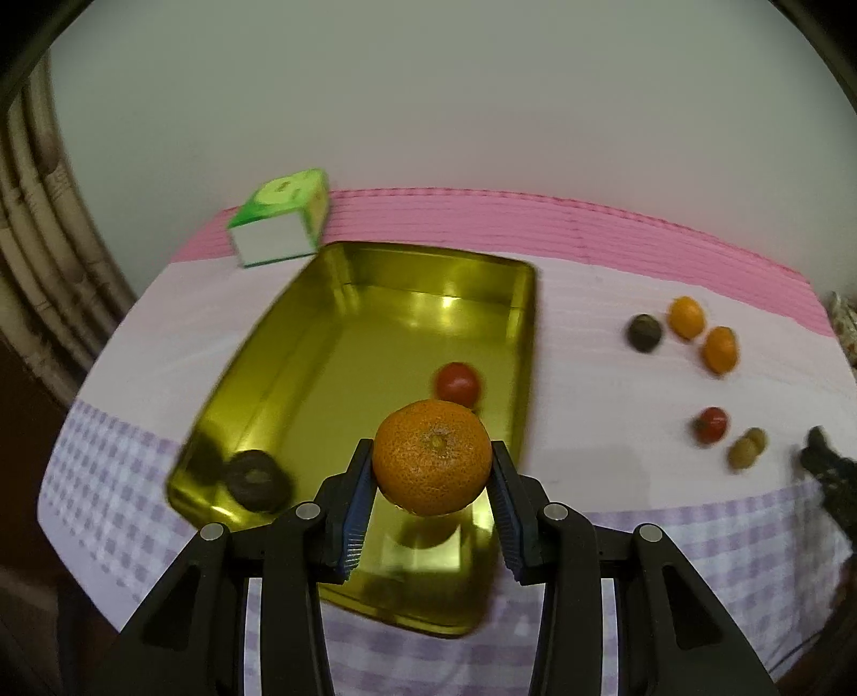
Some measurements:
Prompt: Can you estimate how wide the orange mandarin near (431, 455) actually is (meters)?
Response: 0.038 meters

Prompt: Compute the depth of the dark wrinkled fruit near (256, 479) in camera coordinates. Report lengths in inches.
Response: 6.2 inches

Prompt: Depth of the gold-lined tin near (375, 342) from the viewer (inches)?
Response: 9.8 inches

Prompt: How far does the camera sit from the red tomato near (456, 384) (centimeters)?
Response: 19.3 centimeters

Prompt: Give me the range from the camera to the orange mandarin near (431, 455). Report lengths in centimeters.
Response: 9.6 centimeters

